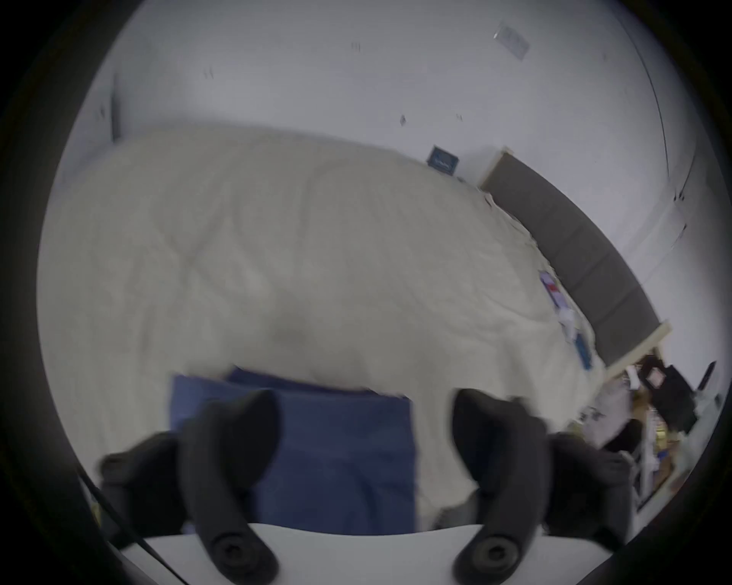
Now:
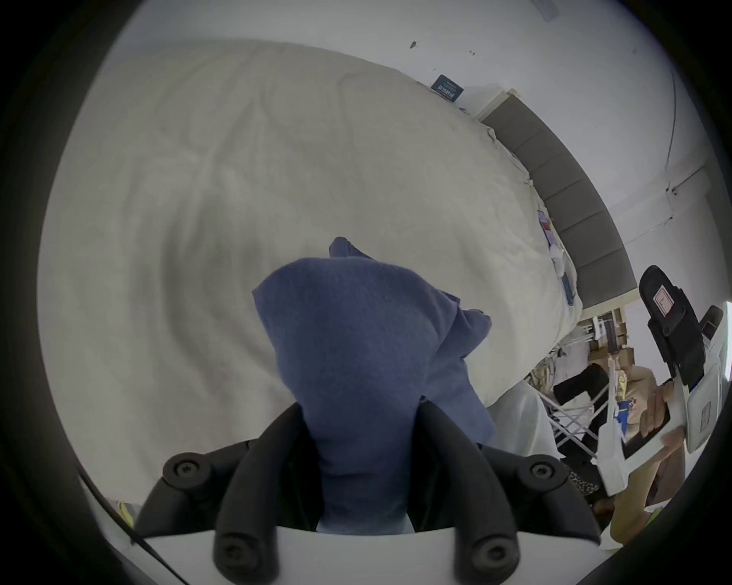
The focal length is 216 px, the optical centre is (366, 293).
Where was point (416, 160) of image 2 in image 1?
[373, 248]
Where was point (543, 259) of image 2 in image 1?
[546, 327]
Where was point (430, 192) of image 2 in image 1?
[380, 281]
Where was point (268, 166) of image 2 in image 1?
[222, 269]
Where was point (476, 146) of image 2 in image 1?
[464, 218]
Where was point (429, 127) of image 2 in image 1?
[405, 208]
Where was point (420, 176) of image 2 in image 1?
[372, 265]
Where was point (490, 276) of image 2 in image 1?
[451, 364]
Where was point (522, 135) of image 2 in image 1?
[519, 194]
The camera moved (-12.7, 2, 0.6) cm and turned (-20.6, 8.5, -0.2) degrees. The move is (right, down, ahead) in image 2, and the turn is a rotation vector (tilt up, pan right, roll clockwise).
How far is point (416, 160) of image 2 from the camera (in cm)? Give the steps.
In image 1: (373, 248)
Lens distortion: too large to triangulate
Depth by eye: about 32.4 cm
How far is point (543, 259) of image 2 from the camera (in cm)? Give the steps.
In image 1: (546, 327)
Lens distortion: too large to triangulate
Depth by eye: about 51.5 cm
